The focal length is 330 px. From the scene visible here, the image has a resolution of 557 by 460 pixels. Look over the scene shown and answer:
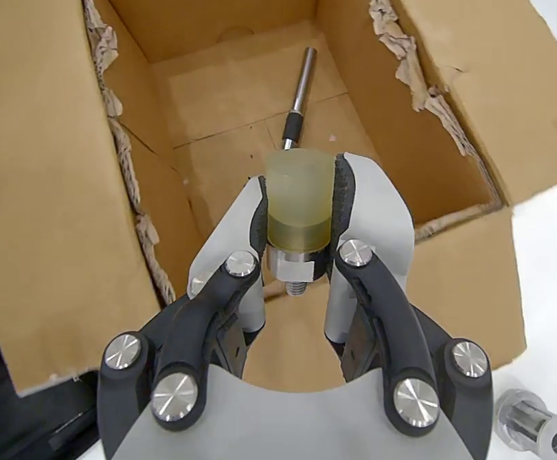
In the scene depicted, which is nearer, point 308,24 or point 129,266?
point 129,266

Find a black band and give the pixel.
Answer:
(293,126)

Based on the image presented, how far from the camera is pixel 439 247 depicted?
0.221 m

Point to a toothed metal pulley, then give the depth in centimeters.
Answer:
(539, 425), 29.6 centimeters

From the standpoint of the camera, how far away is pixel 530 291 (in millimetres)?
355

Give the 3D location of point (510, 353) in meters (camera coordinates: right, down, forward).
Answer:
(0.165, 0.091, 0.233)

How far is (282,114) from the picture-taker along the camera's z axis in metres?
0.379

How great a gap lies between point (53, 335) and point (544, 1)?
5.676 feet

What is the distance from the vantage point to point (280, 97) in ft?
1.251

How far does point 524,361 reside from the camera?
349 mm

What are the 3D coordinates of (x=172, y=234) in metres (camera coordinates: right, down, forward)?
(-0.087, 0.004, 0.277)

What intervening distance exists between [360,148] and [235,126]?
14.7 centimetres

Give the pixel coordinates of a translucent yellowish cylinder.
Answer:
[299, 204]

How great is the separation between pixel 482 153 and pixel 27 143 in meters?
0.321

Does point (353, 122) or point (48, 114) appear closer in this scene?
point (48, 114)

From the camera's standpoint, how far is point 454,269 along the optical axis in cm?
22.3

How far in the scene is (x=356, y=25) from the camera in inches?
11.55

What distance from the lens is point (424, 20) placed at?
0.221 metres

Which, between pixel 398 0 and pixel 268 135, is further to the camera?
pixel 268 135

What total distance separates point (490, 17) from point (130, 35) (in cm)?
35.4
